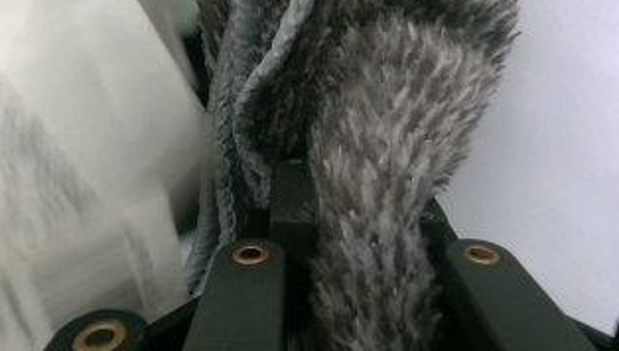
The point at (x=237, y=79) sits 9.2 centimetres from the camera.
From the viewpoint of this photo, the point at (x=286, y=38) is 8.3 centimetres away.
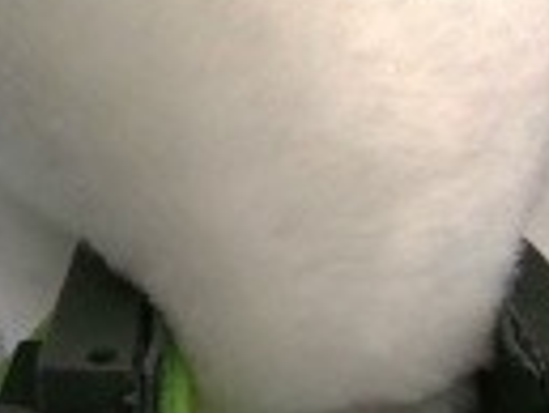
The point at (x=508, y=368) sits 8.2 centimetres from the camera.
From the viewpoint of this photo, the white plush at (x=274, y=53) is 7.1 centimetres away.
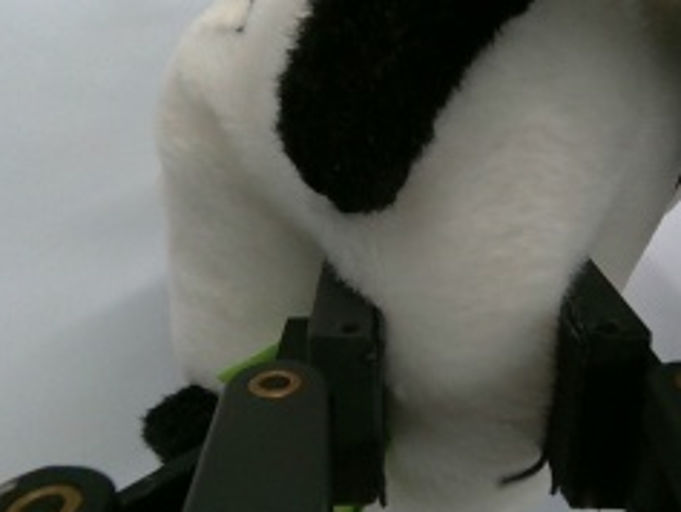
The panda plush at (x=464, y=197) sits 10.0 centimetres from the camera.
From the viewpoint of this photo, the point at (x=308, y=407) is 6.9 centimetres away.
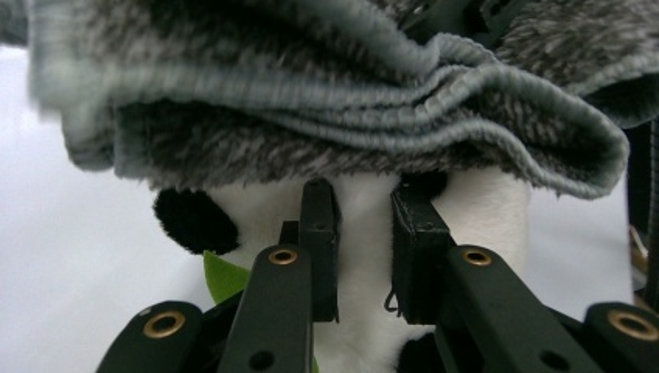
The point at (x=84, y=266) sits 16.4 centimetres from the camera.
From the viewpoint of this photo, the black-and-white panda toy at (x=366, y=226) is 9.5 centimetres away.
